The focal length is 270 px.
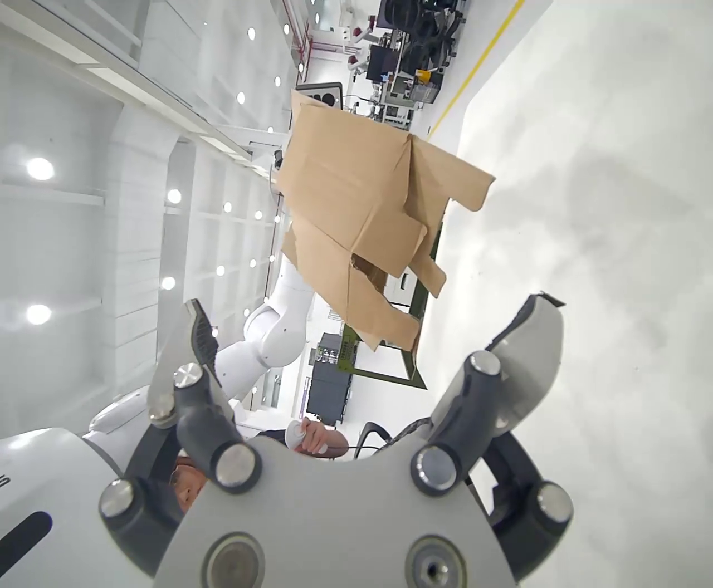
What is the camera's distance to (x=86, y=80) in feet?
10.35

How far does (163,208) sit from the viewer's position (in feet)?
14.40

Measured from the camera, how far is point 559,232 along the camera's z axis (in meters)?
0.24

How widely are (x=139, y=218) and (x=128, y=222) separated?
0.582 ft

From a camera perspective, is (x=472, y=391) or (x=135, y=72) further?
(x=135, y=72)

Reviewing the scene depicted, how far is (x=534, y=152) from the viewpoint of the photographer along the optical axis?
0.29 m

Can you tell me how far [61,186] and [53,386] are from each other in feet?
8.79

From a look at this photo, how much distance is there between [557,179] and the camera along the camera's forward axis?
24.8 cm

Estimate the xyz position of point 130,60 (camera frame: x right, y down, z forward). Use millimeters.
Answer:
(-2916, -3072, 3447)

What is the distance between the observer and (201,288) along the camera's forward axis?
5497mm

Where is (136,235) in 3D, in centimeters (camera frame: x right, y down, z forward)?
(-314.7, -71.9, 404.8)

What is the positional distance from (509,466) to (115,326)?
5.15 meters

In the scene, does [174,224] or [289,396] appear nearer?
[174,224]

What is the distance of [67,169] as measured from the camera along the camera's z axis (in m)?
3.39

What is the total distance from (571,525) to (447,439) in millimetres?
226

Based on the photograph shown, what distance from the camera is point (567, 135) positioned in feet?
0.78

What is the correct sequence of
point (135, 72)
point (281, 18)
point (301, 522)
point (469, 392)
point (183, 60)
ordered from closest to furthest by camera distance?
1. point (301, 522)
2. point (469, 392)
3. point (135, 72)
4. point (183, 60)
5. point (281, 18)

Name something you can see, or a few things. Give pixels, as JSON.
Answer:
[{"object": "carton", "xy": [356, 217]}]
